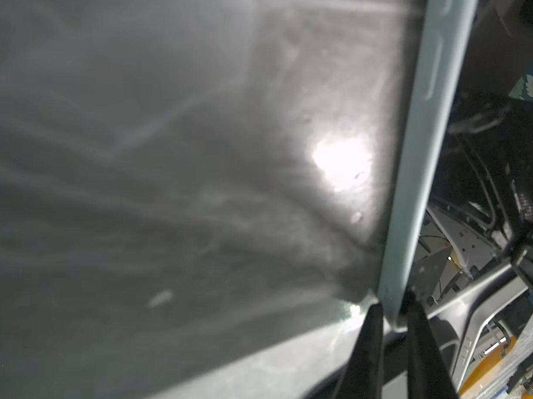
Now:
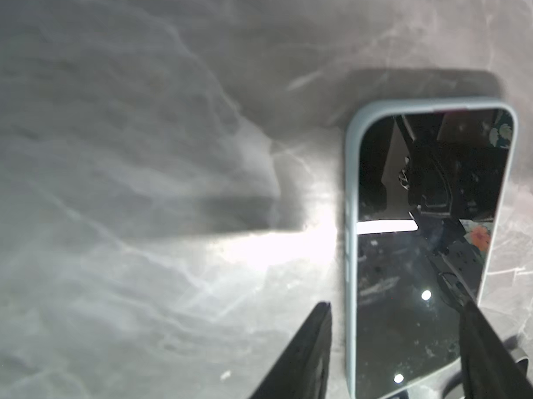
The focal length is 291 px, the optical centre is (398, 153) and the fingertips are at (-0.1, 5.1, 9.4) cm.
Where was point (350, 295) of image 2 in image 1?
[435, 117]
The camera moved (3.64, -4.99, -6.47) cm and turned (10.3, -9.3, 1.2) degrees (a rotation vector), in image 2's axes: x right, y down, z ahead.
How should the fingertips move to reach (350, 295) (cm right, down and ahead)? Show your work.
Same point in image 1: (435, 117)
Lens distortion: small
Corrected for the turn = (435, 117) rotated by (-10.3, 9.3, -1.2) degrees = (484, 168)
Disparity in x = 484 - 350 = 134 px
Pixels from centre = 484 - 398 = 86 px
Depth = (focal length × move right - pixels from centre × move ahead) / disparity = (291 × 3.64 - 86 × (-6.47)) / 134 = (1059.24 - (-556.42)) / 134 = 1615.66 / 134 = 12.1 cm
Right of the camera ≈ -2.0 cm
Down from the camera ≈ 5.5 cm
Offset = (right, down, depth) - fingertips = (-2.0, 5.5, 12.1) - (-0.1, 5.1, 9.4) = (-1.9, 0.4, 2.7) cm
If I closed now, would that point be between the fingertips? no
